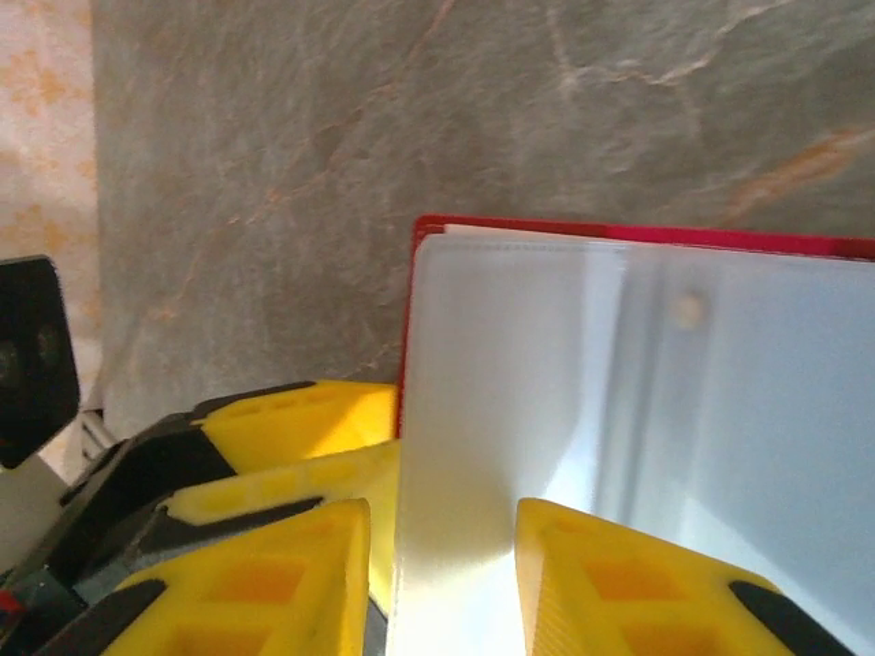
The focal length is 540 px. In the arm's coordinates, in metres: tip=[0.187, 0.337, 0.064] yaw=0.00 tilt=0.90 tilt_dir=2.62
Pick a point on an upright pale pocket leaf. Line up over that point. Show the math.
Upright pale pocket leaf: pixel (547, 371)
Spot straight below the gripper: (505, 500)
Gap right in the image: about 0.001 m
Gap up in the image: about 0.024 m
Image right, in the arm's axes = (cos(yaw), sin(yaw)) = (cos(0.00), sin(0.00)) = (1.000, 0.000)
Image up, in the arm's axes = (-sin(yaw), cos(yaw)) = (0.000, 1.000)
Move = gap right * image right + gap up * image up = 0.001 * (1.000, 0.000) + 0.024 * (0.000, 1.000) = (0.001, 0.024) m
New position = tip + move = (0.187, 0.337) + (0.001, 0.024) = (0.188, 0.361) m
Distance to move = sqrt(0.001^2 + 0.024^2) = 0.024 m
Lined up to begin with (within 0.02 m)? 0.024 >= 0.02, so no
